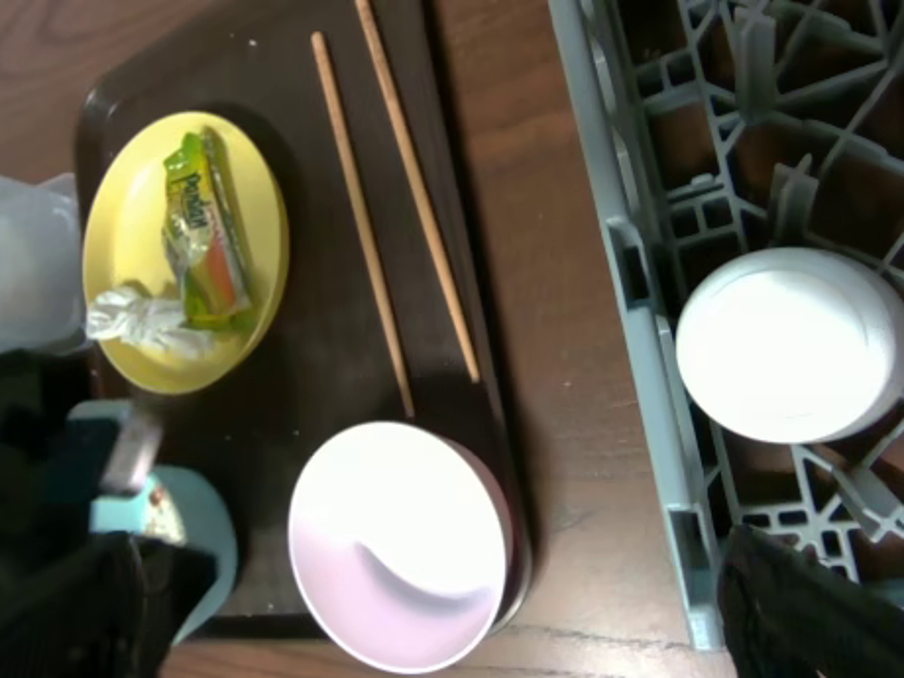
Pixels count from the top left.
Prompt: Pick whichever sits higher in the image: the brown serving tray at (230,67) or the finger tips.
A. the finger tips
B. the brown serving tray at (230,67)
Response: B.

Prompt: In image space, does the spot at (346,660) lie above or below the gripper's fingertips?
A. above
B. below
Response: B.

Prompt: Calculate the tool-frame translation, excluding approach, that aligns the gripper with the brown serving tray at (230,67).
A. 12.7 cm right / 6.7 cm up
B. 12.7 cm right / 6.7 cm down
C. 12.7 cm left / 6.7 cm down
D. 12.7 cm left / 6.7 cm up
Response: D.

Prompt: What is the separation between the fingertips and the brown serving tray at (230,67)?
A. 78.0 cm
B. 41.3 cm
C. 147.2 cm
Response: B.

